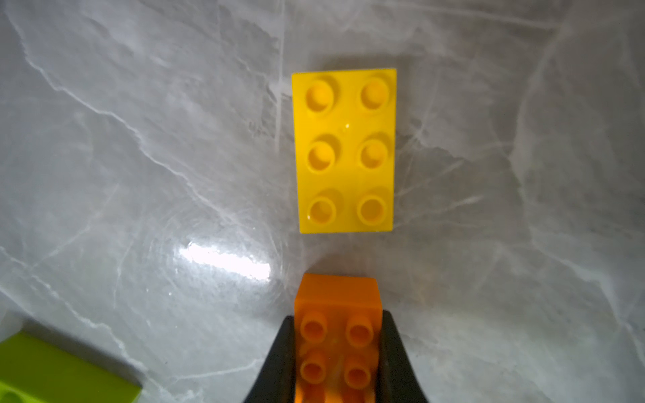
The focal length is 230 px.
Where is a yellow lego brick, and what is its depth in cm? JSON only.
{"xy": [343, 102], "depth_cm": 6.8}
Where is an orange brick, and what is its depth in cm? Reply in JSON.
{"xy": [339, 308], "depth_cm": 8.1}
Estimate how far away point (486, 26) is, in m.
0.082
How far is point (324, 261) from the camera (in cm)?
10.0
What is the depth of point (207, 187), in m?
0.095
